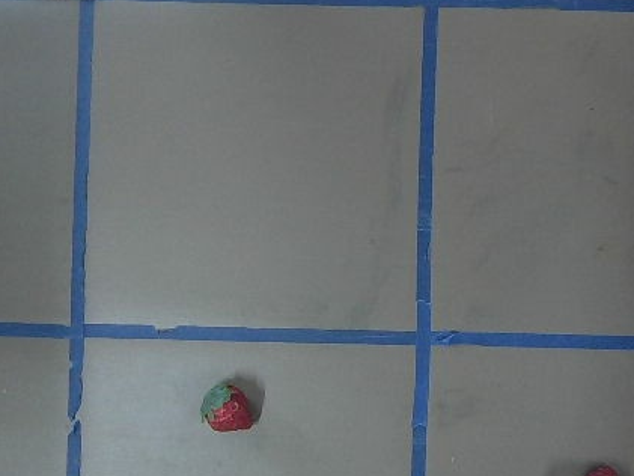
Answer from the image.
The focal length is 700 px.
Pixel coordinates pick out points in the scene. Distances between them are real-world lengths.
### Measure how far the point at column 270, row 457 and the point at column 422, row 249 are from each other. Tell me briefly.
Looks like 18 centimeters.

### Measure how far the point at column 472, row 64 and the point at column 97, row 110 are from each other. Tell me briefly.
Looks like 26 centimeters.

### Measure how far the point at column 357, row 243 and the point at column 280, row 457 are from each other. Tell me briefly.
Looks like 16 centimeters.

### If I'm looking through this camera, how far away is the point at column 422, row 249? Tell me briefly.
Around 49 centimeters.

